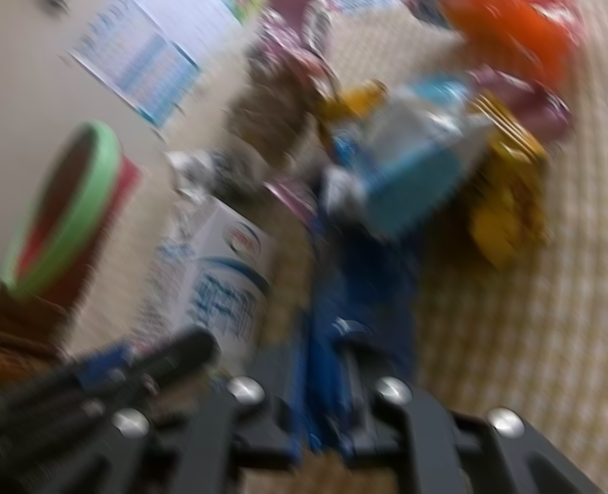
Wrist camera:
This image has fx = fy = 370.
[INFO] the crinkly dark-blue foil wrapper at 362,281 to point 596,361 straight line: 10.1 cm
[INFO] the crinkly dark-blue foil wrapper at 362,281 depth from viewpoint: 11.2 cm
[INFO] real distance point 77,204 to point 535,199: 36.4 cm
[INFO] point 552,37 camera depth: 14.5 cm
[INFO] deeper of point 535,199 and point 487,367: point 487,367
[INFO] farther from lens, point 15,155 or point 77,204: point 15,155
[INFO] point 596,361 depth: 10.3 cm
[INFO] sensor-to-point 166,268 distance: 17.0 cm
